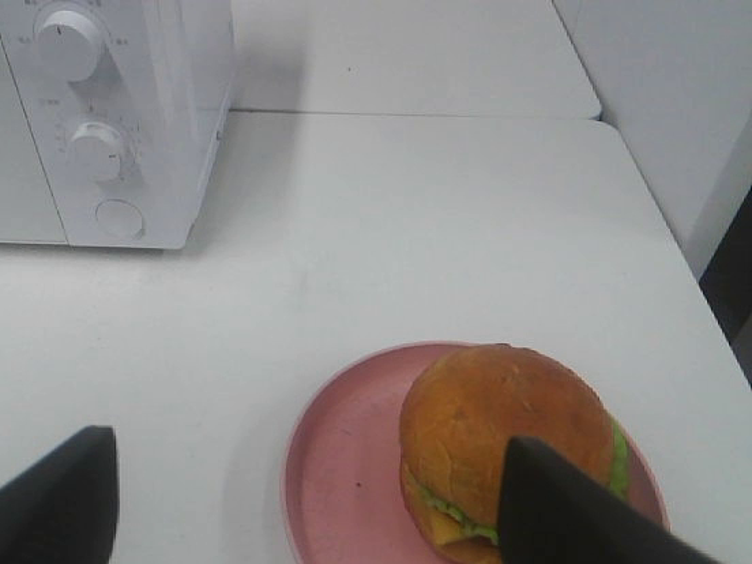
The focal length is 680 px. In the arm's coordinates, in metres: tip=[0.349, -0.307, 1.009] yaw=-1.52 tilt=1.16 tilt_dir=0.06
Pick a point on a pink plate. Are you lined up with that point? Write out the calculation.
Pink plate: at (343, 533)
Where the gripper would land if lowered straight down: below the image
Gap right in the image: about 0.019 m
Gap up in the image: about 0.117 m
Image right, in the arm's axes = (cos(yaw), sin(yaw)) = (cos(-1.52), sin(-1.52)) = (0.051, -0.999)
Image up, in the arm's axes = (-sin(yaw), cos(yaw)) = (0.999, 0.051)
Move = gap right * image right + gap up * image up = 0.019 * (0.051, -0.999) + 0.117 * (0.999, 0.051) = (0.118, -0.013) m
Goal = tip + move = (0.349, -0.307) + (0.118, -0.013) = (0.467, -0.320) m
Length of the move = sqrt(0.118^2 + (-0.013)^2) = 0.119 m
Lined up (within 0.02 m)? 0.119 >= 0.02, so no
